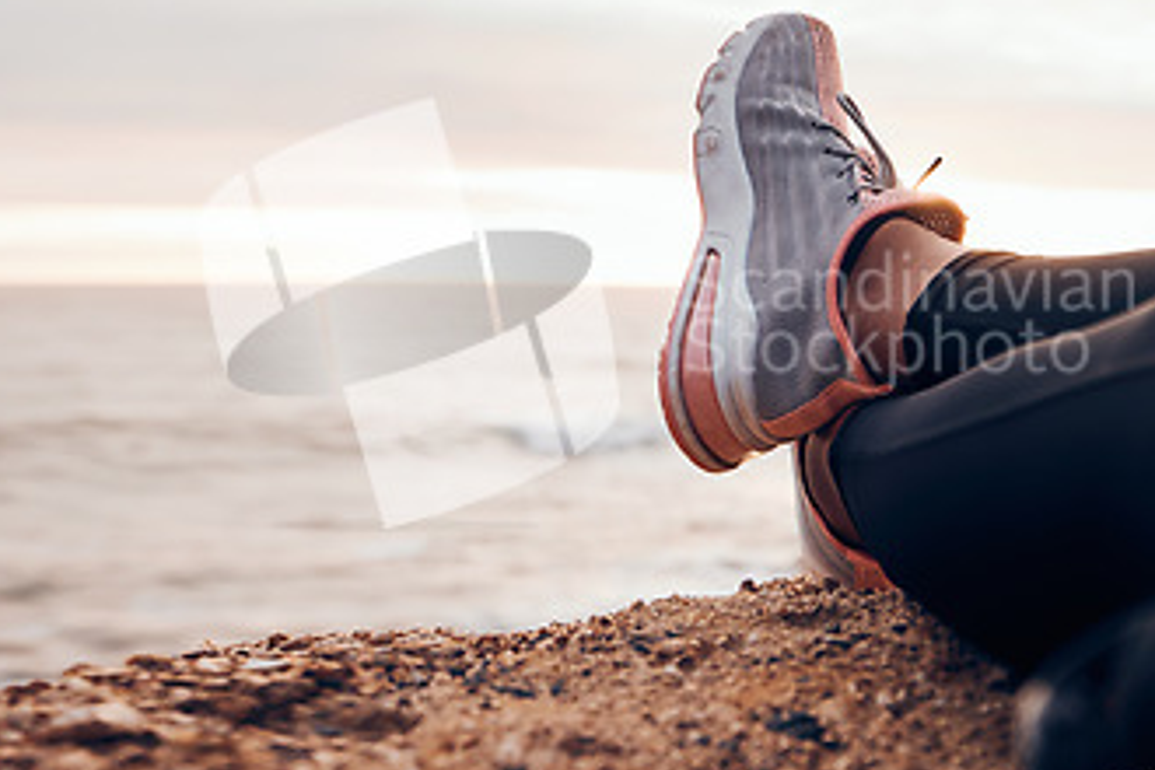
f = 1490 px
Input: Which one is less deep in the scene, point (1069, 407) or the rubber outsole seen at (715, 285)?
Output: point (1069, 407)
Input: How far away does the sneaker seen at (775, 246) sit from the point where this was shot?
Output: ~83.2 cm
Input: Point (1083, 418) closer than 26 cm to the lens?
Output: no
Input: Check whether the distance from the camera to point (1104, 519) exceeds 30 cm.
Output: yes
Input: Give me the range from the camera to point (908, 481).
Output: ~59.5 cm
